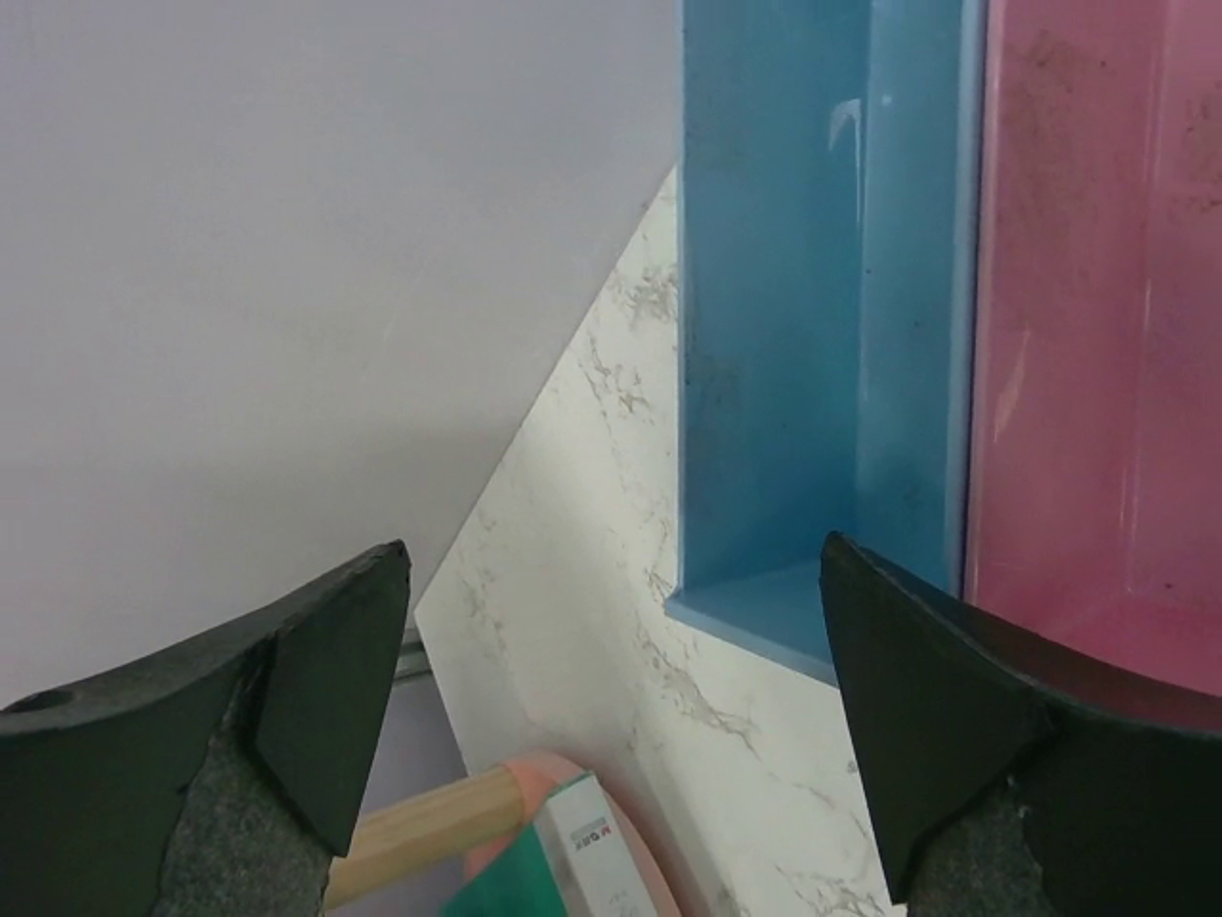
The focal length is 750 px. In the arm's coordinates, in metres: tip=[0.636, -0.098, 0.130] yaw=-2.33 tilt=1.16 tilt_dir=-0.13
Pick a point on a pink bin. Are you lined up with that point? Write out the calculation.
Pink bin: at (1096, 425)
Spot straight below the gripper: (919, 515)
Error right in the picture: about 0.054 m
Error up in the picture: about 0.025 m
Picture right, in the arm's axes = (cos(yaw), sin(yaw)) = (cos(-2.33), sin(-2.33)) = (-0.688, -0.725)
Picture up, in the arm's axes = (-sin(yaw), cos(yaw)) = (0.725, -0.688)
Move = error right * picture right + error up * picture up = 0.054 * (-0.688, -0.725) + 0.025 * (0.725, -0.688) = (-0.019, -0.056) m
Target = tip + move = (0.636, -0.098) + (-0.019, -0.056) = (0.617, -0.154) m
Length of the move = sqrt((-0.019)^2 + (-0.056)^2) = 0.059 m
Lined up (within 0.02 m)? 0.059 >= 0.02, so no
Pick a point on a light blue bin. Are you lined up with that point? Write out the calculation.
Light blue bin: at (829, 180)
Spot straight below the gripper: (919, 515)
Error right in the picture: about -0.003 m
Error up in the picture: about 0.087 m
Picture right, in the arm's axes = (cos(yaw), sin(yaw)) = (cos(-2.33), sin(-2.33)) = (-0.688, -0.725)
Picture up, in the arm's axes = (-sin(yaw), cos(yaw)) = (0.725, -0.688)
Move = error right * picture right + error up * picture up = -0.003 * (-0.688, -0.725) + 0.087 * (0.725, -0.688) = (0.065, -0.058) m
Target = tip + move = (0.636, -0.098) + (0.065, -0.058) = (0.701, -0.156) m
Length of the move = sqrt(0.065^2 + (-0.058)^2) = 0.087 m
Lined up (within 0.02 m)? 0.087 >= 0.02, so no
